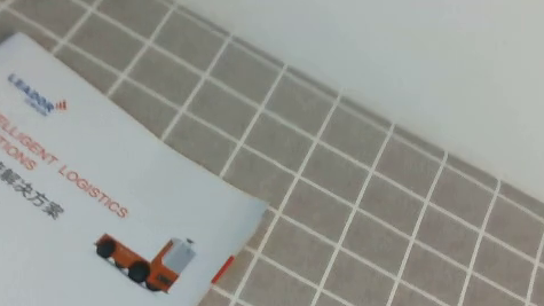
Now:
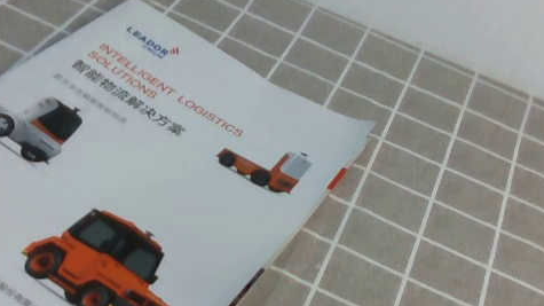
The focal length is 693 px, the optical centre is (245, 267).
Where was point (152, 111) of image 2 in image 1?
[28, 188]
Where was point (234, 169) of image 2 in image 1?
[111, 260]
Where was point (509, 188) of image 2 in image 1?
[402, 271]
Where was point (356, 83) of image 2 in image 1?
[262, 139]
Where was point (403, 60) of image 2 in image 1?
[316, 109]
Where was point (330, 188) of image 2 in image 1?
[213, 282]
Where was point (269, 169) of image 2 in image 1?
[150, 260]
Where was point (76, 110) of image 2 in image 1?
out of view
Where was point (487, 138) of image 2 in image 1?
[390, 207]
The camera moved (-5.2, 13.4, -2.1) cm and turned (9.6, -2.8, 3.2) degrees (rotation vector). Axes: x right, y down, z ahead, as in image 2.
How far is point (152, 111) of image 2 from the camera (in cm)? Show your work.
Match in image 1: (28, 188)
Lens distortion: small
Corrected for the turn = (28, 188) rotated by (-9.6, 2.8, -3.2) degrees = (65, 316)
Parallax in y = 316 - 111 = 205 px
Pixels from centre = 316 - 267 = 49 px
Depth = (focal length * move down - pixels from centre * move ahead) / parallax = (693 * 13.4 - 49 * (-2.1)) / 205 = (9286.2 - (-102.9)) / 205 = 9389.1 / 205 = 45.8 cm
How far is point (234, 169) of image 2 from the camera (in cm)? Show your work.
Match in image 1: (111, 260)
Lens distortion: small
Corrected for the turn = (111, 260) rotated by (-9.6, 2.8, -3.2) degrees = (147, 383)
Parallax in y = 383 - 169 = 214 px
Pixels from centre = 383 - 267 = 116 px
Depth = (focal length * move down - pixels from centre * move ahead) / parallax = (693 * 13.4 - 116 * (-2.1)) / 214 = (9286.2 - (-243.6)) / 214 = 9529.8 / 214 = 44.5 cm
